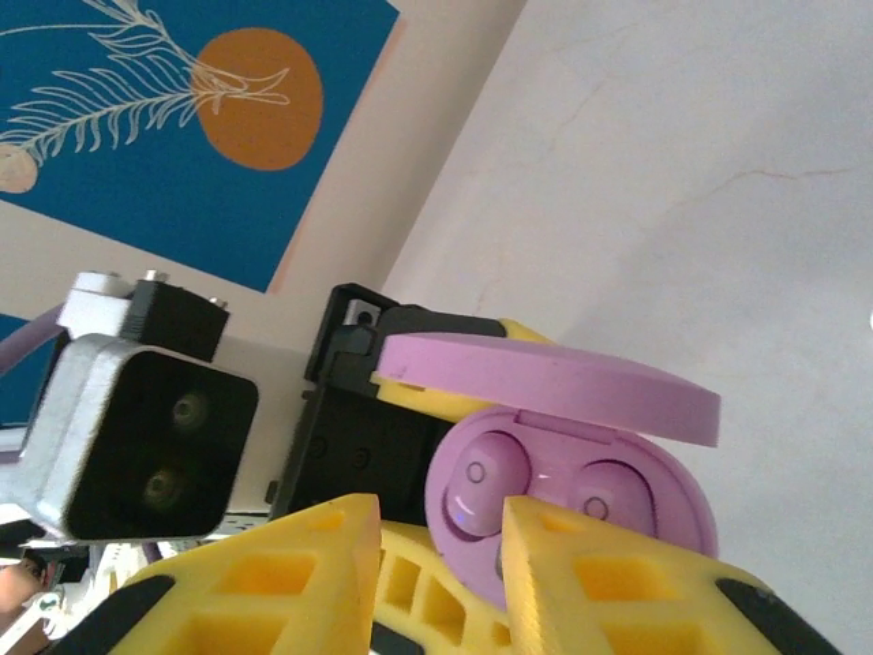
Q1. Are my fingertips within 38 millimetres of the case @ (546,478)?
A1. yes

